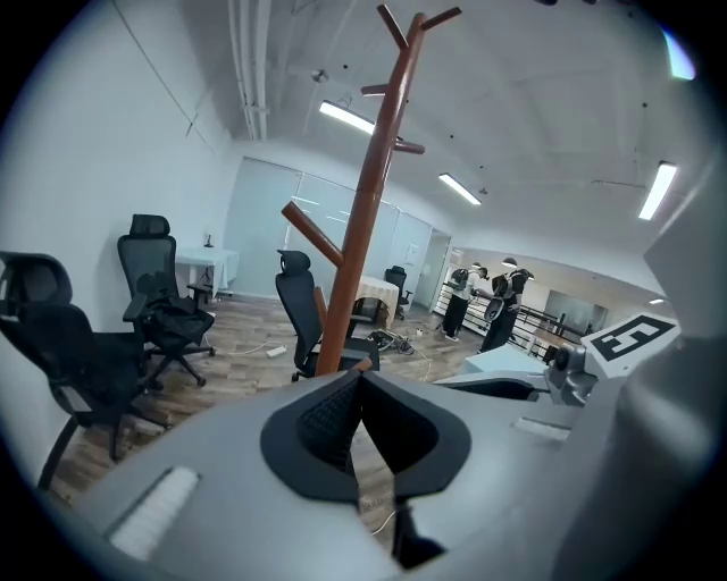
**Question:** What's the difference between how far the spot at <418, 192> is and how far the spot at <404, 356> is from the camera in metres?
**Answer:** 1.57 m

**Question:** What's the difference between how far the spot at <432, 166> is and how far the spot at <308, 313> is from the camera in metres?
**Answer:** 2.04 m

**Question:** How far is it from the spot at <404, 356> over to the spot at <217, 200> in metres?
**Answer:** 3.85 m

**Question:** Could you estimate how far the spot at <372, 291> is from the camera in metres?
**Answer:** 2.78 m

